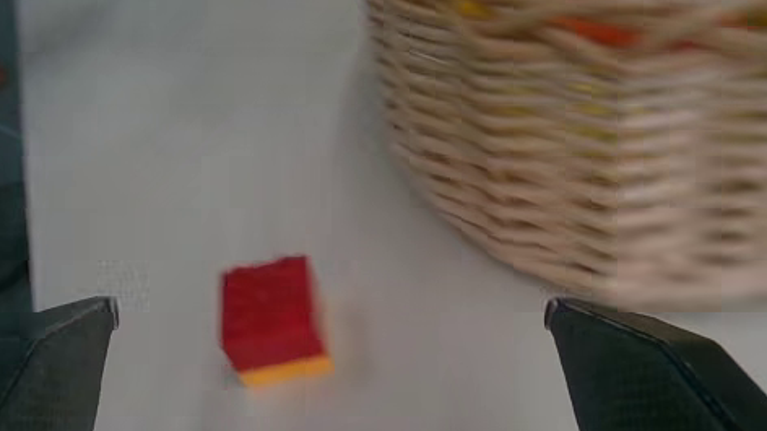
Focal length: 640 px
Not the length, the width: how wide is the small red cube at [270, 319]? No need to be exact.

3 cm

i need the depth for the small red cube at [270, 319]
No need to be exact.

19 cm

